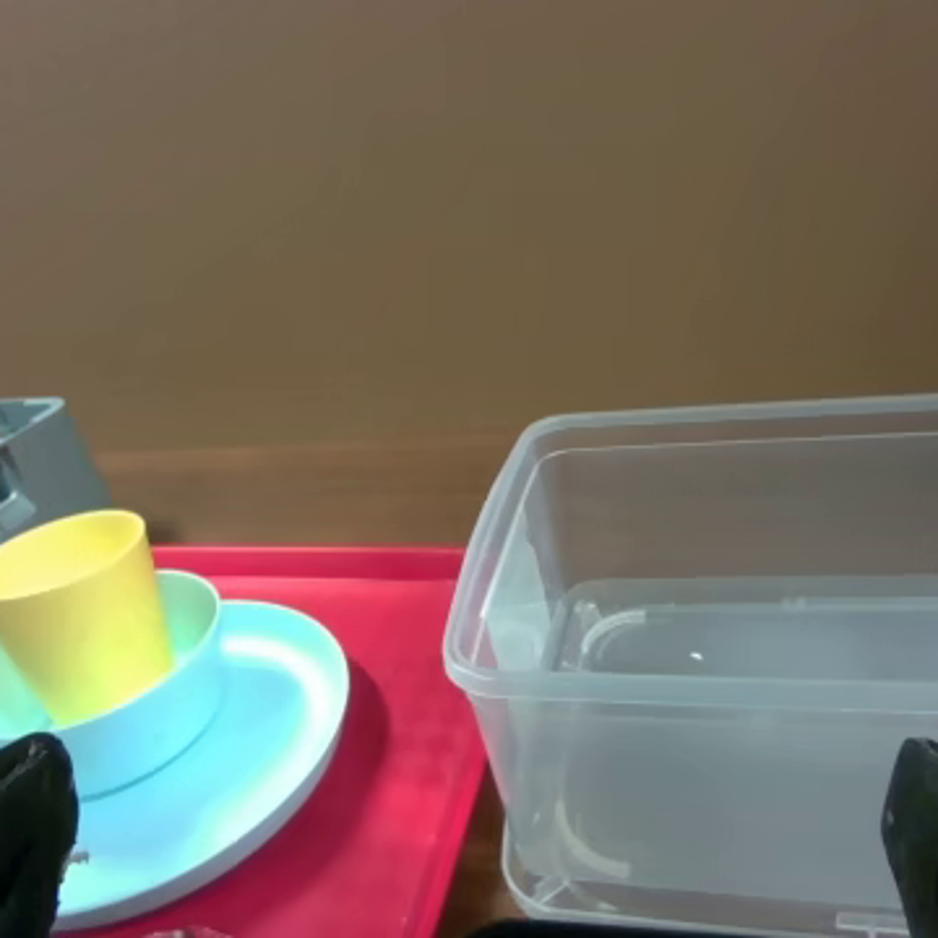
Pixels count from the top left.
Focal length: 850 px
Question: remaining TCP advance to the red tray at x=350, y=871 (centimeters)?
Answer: 14.2 cm.

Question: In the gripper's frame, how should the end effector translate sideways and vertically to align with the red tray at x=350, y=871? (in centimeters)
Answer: Shift 4.7 cm left and 18.6 cm down.

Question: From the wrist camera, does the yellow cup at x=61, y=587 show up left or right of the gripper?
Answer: Hmm, left.

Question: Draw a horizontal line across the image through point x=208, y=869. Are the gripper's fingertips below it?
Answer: No.

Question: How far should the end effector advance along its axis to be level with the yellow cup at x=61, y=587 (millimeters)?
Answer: Still 210 mm.

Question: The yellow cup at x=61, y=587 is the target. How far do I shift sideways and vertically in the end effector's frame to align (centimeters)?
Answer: It's 16.7 cm left and 11.1 cm down.

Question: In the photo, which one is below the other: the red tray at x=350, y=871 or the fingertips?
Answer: In the photo, the red tray at x=350, y=871 is below the fingertips.

